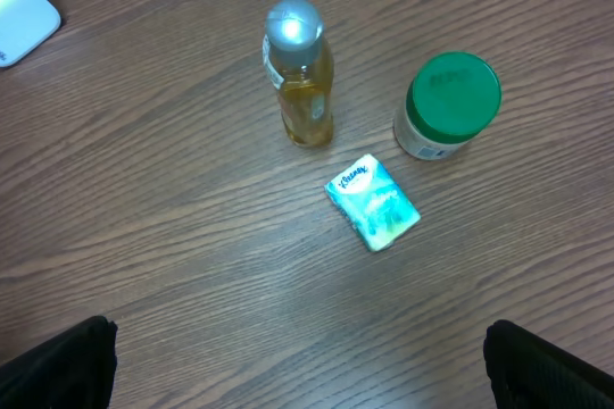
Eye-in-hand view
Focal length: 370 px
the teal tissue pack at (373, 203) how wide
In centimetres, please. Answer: 5.1 cm.
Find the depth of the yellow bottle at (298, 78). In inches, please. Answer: 8.9 in.
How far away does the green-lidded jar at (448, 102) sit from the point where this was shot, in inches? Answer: 10.6 in.
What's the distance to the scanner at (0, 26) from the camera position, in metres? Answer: 0.346 m.
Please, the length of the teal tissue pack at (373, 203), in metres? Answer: 0.074 m.
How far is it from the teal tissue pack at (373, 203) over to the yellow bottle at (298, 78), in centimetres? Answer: 13.6 cm.
